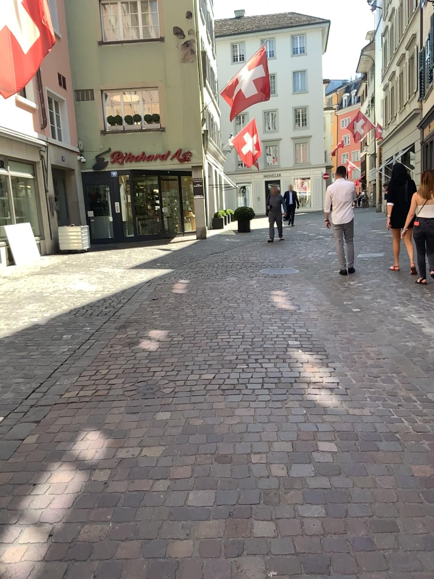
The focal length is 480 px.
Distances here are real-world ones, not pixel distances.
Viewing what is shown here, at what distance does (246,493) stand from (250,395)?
110 centimetres

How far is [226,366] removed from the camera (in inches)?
153

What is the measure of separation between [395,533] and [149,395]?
1.91 metres

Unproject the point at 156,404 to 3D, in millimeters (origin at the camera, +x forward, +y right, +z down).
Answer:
(3234, -414, 781)

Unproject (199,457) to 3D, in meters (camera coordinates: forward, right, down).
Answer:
(2.54, -0.10, 0.89)

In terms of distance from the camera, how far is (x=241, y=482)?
2295 mm

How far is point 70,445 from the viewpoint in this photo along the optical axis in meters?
2.76

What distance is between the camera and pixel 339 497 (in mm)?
2146

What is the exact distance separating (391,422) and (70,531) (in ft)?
6.00

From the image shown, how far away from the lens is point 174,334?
487 centimetres

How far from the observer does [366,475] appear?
2312 millimetres

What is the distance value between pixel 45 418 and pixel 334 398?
74.8 inches

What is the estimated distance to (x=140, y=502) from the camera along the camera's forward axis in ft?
7.16

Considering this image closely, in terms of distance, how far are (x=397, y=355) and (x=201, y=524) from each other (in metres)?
2.59

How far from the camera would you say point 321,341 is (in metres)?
4.43

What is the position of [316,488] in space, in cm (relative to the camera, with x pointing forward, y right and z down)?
(222, 45, 92)

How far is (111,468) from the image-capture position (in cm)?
249
